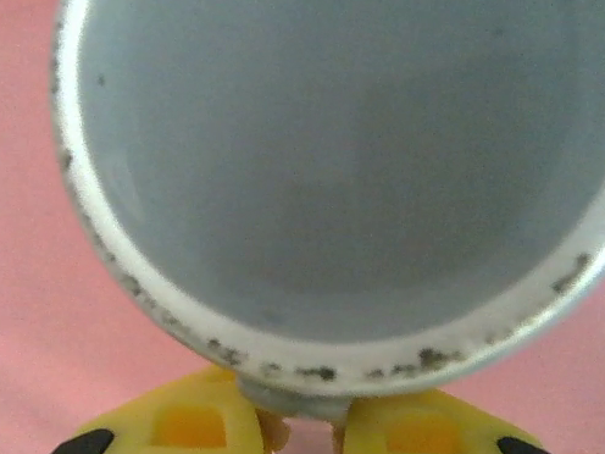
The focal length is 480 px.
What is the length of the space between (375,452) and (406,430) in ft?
0.038

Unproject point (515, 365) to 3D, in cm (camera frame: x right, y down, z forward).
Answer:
(5.9, 3.9, 13.2)

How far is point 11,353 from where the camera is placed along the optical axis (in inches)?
6.52

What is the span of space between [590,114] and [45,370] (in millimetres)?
176

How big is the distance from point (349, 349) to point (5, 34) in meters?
0.178

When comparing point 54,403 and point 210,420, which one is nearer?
point 210,420

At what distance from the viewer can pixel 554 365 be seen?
0.130m

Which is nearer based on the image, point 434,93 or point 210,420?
point 434,93

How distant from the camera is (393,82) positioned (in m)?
0.049

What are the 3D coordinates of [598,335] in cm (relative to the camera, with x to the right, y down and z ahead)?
(8.0, 2.9, 12.7)

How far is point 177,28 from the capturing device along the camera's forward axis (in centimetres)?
5.1

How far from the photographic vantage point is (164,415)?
2.72 inches

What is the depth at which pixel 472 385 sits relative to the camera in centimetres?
13.4

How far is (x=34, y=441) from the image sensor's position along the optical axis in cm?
16.4

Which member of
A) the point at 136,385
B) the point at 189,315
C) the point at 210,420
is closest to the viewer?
the point at 189,315

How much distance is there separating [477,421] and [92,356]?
134mm

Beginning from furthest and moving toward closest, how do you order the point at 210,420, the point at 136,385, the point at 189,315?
the point at 136,385 > the point at 210,420 > the point at 189,315

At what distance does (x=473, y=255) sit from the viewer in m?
0.047

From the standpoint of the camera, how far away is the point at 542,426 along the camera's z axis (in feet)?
0.428

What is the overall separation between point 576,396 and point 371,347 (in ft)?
0.377

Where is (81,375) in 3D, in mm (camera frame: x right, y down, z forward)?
(-75, 50, 160)

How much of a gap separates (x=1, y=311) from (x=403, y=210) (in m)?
0.167

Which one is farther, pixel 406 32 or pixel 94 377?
pixel 94 377
